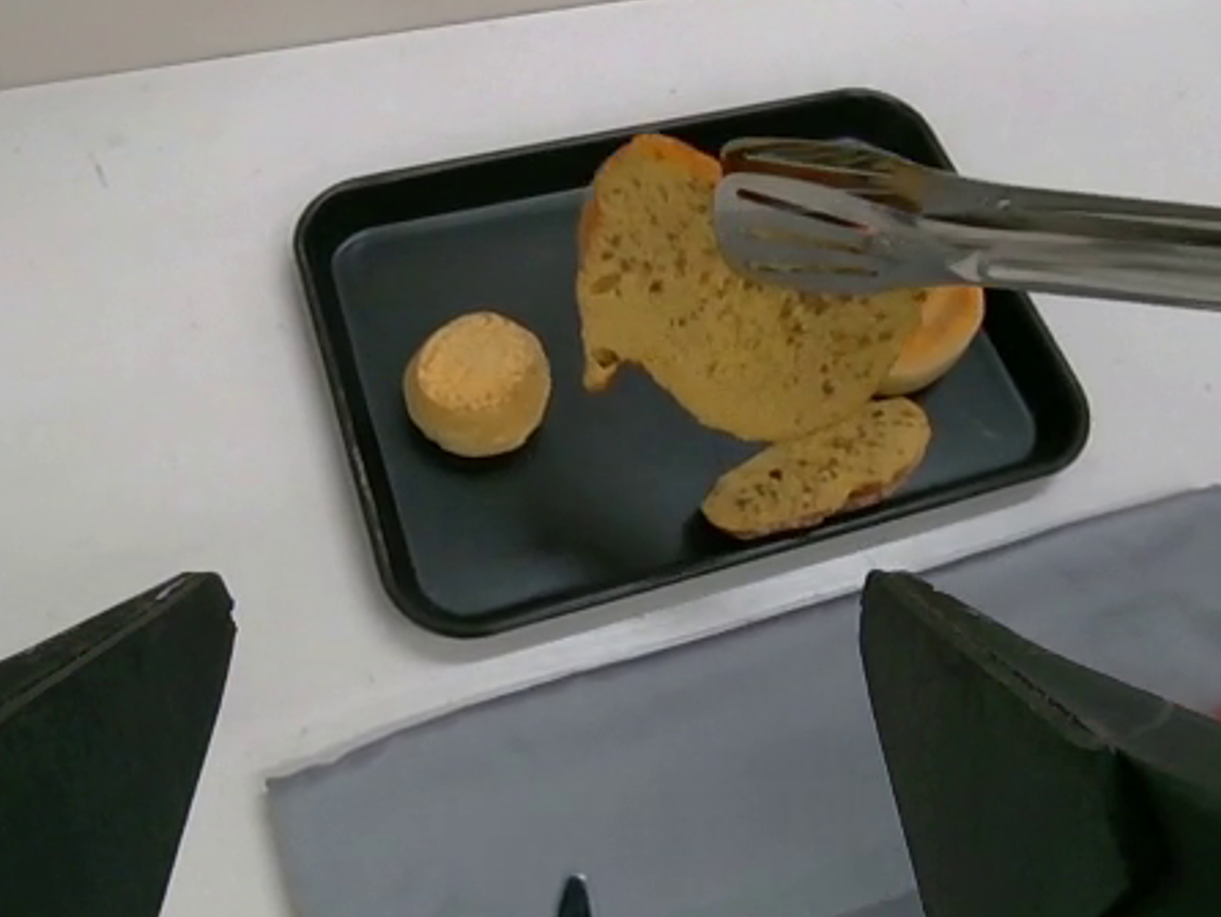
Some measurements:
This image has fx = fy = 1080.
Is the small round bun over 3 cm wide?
Yes
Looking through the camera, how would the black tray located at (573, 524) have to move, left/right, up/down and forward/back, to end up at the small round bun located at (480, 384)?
4.0 cm left, 6.1 cm up, 1.5 cm back
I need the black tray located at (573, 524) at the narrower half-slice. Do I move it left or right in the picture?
Right
